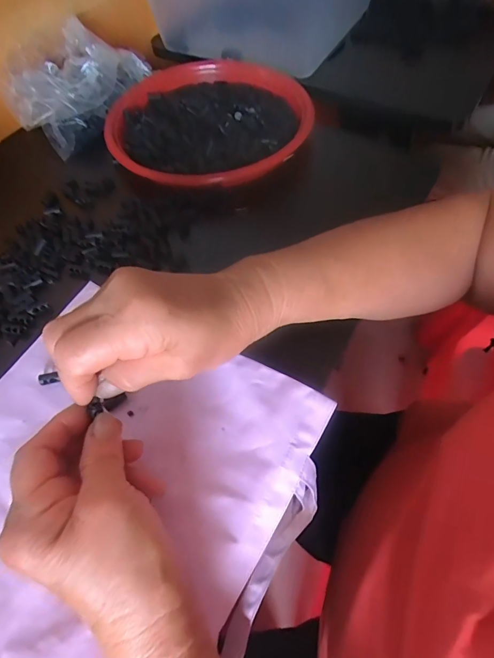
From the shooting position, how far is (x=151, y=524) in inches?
8.02

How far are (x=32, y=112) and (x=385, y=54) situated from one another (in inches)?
19.80

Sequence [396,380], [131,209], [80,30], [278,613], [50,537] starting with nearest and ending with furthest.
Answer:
1. [50,537]
2. [131,209]
3. [80,30]
4. [278,613]
5. [396,380]

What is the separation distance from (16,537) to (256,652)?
41.4cm

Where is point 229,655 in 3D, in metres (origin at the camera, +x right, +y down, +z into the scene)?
(-0.013, 0.248, 0.301)

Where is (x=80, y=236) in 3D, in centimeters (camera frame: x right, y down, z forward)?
(-16.5, -9.2, 39.5)

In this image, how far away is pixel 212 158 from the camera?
16.64 inches

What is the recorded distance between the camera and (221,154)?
0.426m

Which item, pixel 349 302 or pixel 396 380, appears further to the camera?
pixel 396 380

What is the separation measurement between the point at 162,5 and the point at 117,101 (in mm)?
171

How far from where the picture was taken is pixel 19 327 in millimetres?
346

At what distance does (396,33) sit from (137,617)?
2.331ft

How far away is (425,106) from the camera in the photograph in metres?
0.729

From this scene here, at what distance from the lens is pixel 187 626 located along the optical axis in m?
0.195

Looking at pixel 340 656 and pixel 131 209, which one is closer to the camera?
pixel 340 656

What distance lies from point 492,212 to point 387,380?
891 millimetres

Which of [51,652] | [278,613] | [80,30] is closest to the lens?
[51,652]

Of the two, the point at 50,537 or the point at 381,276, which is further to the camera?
the point at 381,276

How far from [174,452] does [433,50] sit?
650 mm

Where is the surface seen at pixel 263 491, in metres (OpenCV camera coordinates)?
(0.011, 0.109, 0.266)

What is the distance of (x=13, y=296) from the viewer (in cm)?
36.3

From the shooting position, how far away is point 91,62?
45.9 centimetres

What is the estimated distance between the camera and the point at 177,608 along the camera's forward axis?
194 millimetres
